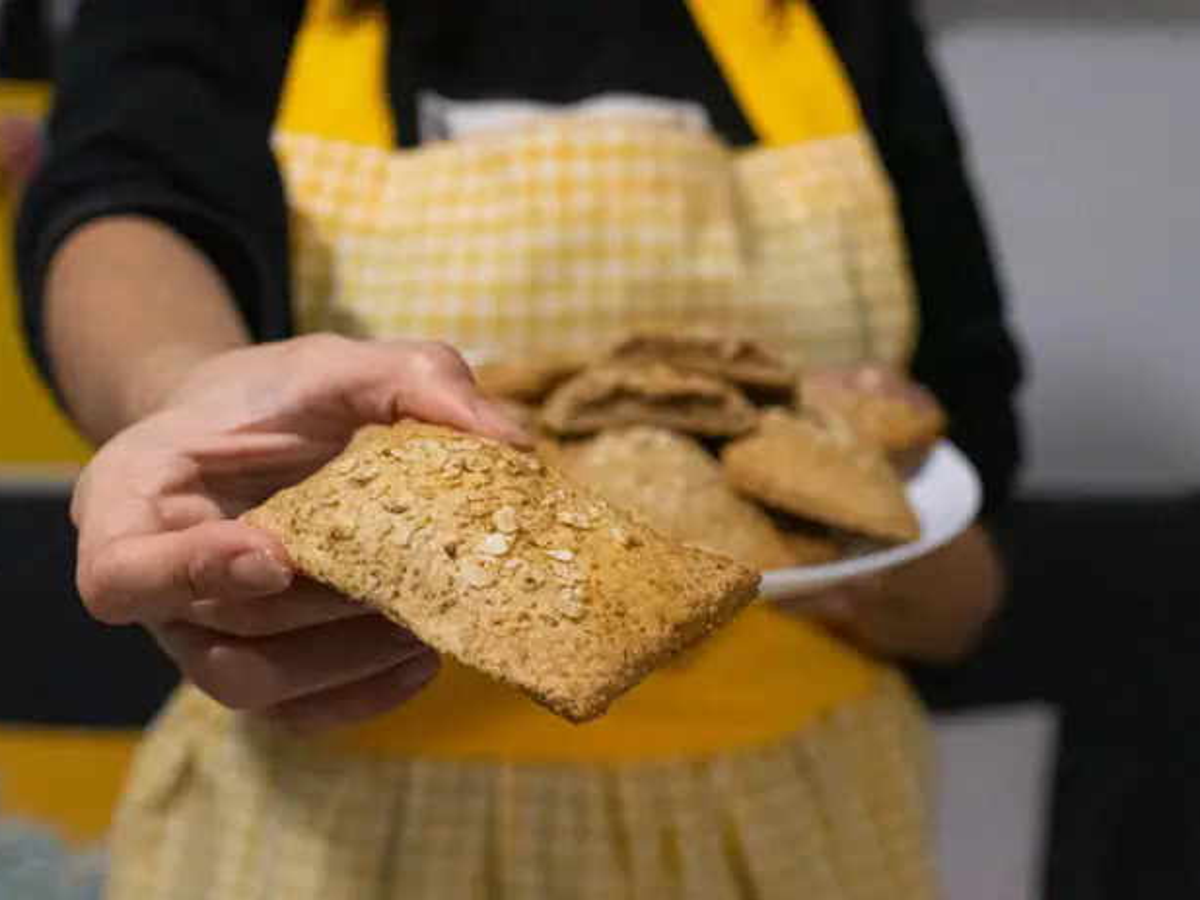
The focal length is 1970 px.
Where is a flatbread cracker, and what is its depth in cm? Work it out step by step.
Position in the image: (504, 564)
Edges: (286, 490), (706, 634)
Apparent size = √((706 − 286)² + (634 − 490)²) = 444 px
Actual size ≈ 10.0 cm
Depth = focal length × actual size ÷ apparent size = 1970 × 10.0 ÷ 444 = 44.4 cm
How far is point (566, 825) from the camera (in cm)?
56.9
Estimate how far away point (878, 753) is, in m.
0.63
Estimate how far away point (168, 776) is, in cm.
60.9
